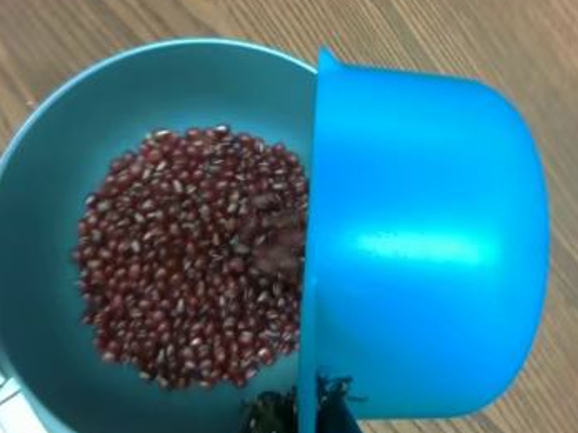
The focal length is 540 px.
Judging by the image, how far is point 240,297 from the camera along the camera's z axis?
0.255 m

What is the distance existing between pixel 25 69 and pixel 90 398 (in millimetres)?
192

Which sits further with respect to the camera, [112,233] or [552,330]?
[552,330]

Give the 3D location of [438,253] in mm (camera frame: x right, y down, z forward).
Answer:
(27, 7, 96)

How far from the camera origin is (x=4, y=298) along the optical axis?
20.7 centimetres

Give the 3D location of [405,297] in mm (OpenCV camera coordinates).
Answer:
(21, 14, 96)

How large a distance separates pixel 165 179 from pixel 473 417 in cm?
22.2

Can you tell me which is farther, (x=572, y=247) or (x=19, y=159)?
(x=572, y=247)

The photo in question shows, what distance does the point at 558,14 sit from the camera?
34.9cm

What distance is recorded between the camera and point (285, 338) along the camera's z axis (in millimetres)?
259

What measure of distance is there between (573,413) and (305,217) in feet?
0.693

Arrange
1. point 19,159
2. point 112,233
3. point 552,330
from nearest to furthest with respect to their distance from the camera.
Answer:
point 19,159 < point 112,233 < point 552,330

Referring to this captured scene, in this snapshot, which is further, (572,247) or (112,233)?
(572,247)

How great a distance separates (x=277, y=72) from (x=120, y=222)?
9.9cm

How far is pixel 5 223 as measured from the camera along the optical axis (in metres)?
0.210

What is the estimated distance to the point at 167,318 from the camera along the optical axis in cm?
24.9

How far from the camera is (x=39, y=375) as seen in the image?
0.679ft

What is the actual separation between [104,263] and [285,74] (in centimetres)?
11.8

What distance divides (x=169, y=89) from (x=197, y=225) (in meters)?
0.063

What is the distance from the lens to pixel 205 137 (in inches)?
10.39

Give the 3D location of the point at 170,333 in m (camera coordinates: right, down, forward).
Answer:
(-0.054, 0.054, 0.249)

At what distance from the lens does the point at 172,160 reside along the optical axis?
259 mm

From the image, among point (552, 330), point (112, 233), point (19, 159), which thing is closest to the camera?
point (19, 159)
